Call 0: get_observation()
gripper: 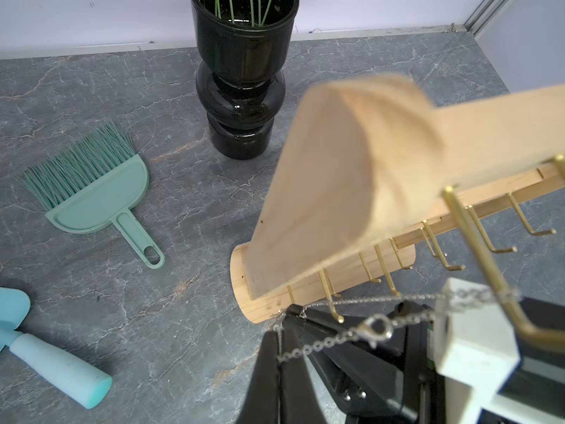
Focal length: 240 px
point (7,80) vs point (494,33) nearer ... point (7,80)
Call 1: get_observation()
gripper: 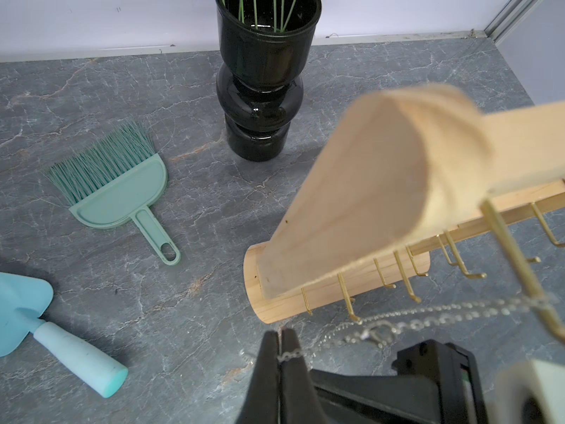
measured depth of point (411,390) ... 12 cm
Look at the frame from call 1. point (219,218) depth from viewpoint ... 32 cm
